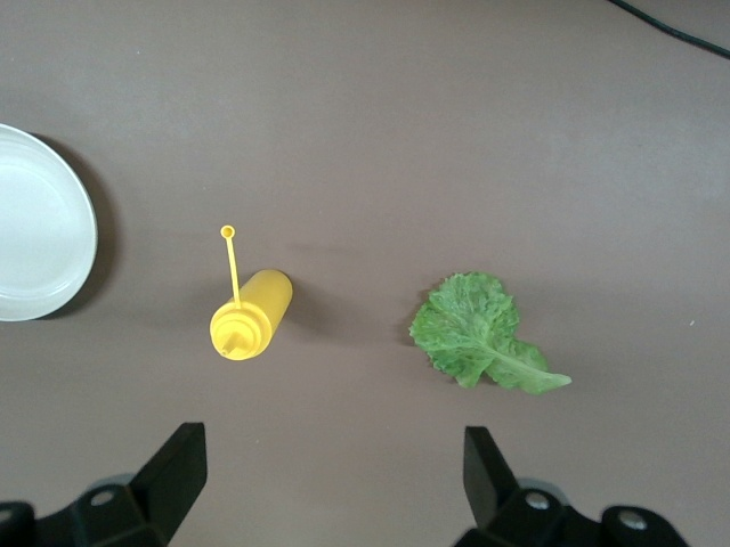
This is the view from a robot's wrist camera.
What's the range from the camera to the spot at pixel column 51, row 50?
Maybe 0.426 m.
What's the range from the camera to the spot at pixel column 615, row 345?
Maybe 0.488 m.
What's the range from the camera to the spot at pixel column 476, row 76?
Maybe 0.431 m.
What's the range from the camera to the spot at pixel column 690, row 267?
Maybe 0.470 m.
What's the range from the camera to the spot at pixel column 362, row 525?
Maybe 0.537 m.
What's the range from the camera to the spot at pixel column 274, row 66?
Maybe 0.429 m.
